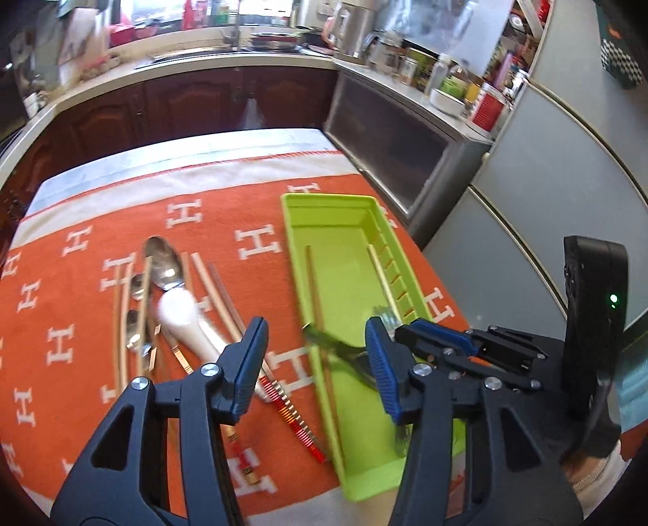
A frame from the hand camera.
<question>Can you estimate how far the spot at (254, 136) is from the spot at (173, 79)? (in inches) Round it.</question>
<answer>20 in</answer>
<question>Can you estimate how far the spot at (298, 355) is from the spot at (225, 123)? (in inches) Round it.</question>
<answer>36 in</answer>
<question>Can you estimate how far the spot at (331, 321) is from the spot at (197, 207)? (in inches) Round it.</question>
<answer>9 in</answer>
